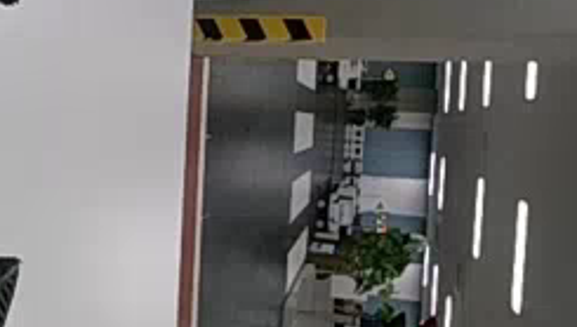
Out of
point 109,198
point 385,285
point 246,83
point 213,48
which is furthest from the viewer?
point 385,285

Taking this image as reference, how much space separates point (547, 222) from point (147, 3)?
228.37 inches

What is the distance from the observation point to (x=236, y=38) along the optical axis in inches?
83.87

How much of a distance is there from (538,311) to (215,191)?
13.059 feet

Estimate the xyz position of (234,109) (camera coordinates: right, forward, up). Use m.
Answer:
(-0.414, 3.815, 0.411)

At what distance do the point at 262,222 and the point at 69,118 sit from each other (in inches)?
185.51

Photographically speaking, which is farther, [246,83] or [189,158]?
[246,83]

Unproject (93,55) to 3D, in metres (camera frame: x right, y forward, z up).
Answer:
(-0.150, 0.373, 0.083)

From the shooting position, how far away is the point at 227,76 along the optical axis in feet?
11.72

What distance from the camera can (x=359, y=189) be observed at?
34.976 feet

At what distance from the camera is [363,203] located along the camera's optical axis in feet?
34.82

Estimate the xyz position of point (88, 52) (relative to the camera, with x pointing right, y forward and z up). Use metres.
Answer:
(-0.151, 0.366, 0.084)

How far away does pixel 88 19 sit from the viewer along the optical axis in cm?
36.2

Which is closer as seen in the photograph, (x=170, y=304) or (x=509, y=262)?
(x=170, y=304)

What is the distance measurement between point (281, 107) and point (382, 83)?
5.12 m

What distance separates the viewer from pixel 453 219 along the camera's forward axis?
32.892ft

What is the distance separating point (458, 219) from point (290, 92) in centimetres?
521.1

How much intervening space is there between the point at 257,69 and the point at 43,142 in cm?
425.9

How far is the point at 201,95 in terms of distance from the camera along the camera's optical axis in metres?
2.99

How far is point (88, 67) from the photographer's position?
0.37 meters

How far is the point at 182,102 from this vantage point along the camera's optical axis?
56.0 cm

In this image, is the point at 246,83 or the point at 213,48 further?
the point at 246,83

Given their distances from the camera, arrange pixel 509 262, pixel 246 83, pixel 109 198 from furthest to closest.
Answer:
pixel 509 262 > pixel 246 83 > pixel 109 198
